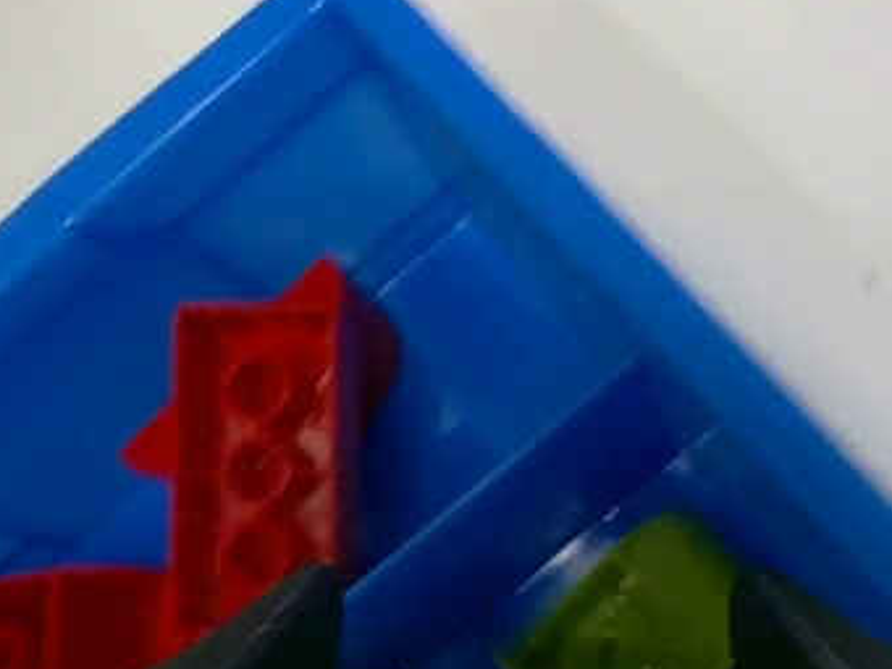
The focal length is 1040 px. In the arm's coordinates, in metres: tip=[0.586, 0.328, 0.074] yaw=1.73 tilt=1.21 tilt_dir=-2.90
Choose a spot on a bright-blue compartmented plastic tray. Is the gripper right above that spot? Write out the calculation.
Bright-blue compartmented plastic tray: pixel (344, 80)
Spot straight below the gripper: (595, 642)
Offset right in the picture ≈ -0.041 m
Offset up in the picture ≈ 0.107 m
Picture right, in the arm's axes = (cos(yaw), sin(yaw)) = (cos(1.73), sin(1.73)) = (-0.159, 0.987)
Picture up, in the arm's axes = (-sin(yaw), cos(yaw)) = (-0.987, -0.159)
Move = offset right × picture right + offset up × picture up = -0.041 × (-0.159, 0.987) + 0.107 × (-0.987, -0.159) = (-0.099, -0.057) m
Goal = tip + move = (0.586, 0.328) + (-0.099, -0.057) = (0.487, 0.271) m
Length of the move = √((-0.099)² + (-0.057)²) = 0.114 m
Lined up (within 0.02 m)? 0.114 ≥ 0.02, so no
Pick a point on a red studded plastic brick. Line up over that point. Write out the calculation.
Red studded plastic brick: pixel (263, 373)
Spot straight below the gripper: (595, 642)
Offset right in the picture ≈ -0.061 m
Offset up in the picture ≈ 0.051 m
Picture right, in the arm's axes = (cos(yaw), sin(yaw)) = (cos(1.73), sin(1.73)) = (-0.159, 0.987)
Picture up, in the arm's axes = (-sin(yaw), cos(yaw)) = (-0.987, -0.159)
Move = offset right × picture right + offset up × picture up = -0.061 × (-0.159, 0.987) + 0.051 × (-0.987, -0.159) = (-0.041, -0.068) m
Goal = tip + move = (0.586, 0.328) + (-0.041, -0.068) = (0.545, 0.260) m
Length of the move = √((-0.041)² + (-0.068)²) = 0.079 m
Lined up before the move (within 0.02 m)? 0.079 ≥ 0.02, so no
